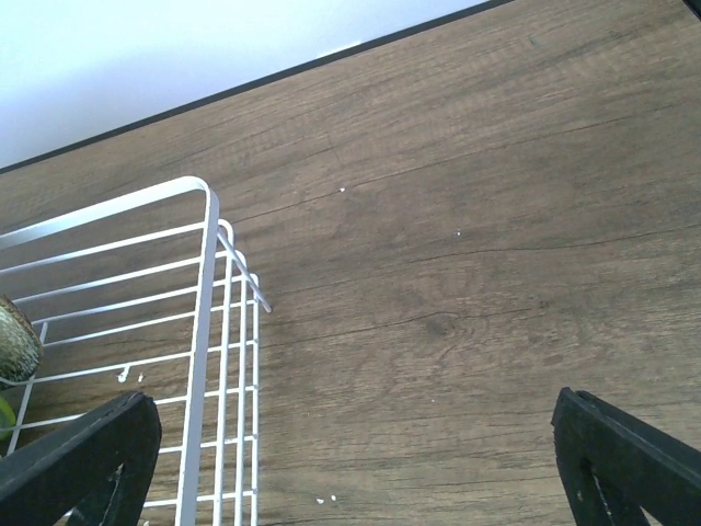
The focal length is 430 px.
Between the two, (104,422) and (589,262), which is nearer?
(104,422)

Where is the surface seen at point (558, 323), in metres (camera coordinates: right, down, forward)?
(0.127, 0.037, 0.258)

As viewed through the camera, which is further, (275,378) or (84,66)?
(84,66)

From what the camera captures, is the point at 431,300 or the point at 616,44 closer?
the point at 431,300

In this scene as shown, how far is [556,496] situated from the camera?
219 mm

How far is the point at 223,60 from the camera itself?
46.8 cm

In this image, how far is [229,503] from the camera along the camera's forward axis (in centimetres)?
26.4

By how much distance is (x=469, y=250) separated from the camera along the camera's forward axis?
0.976ft

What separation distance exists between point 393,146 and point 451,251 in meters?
0.114

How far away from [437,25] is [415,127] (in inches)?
6.37

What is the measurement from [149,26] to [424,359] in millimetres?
418

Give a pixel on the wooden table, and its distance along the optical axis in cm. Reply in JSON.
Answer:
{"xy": [460, 274], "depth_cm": 29.1}

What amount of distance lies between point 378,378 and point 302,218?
0.147m

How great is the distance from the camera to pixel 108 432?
76 millimetres

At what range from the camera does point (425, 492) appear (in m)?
0.237

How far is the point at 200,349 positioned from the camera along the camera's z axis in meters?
0.191

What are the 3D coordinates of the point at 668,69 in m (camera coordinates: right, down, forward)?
(0.241, -0.145, 0.318)

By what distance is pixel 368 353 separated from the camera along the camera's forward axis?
284 millimetres
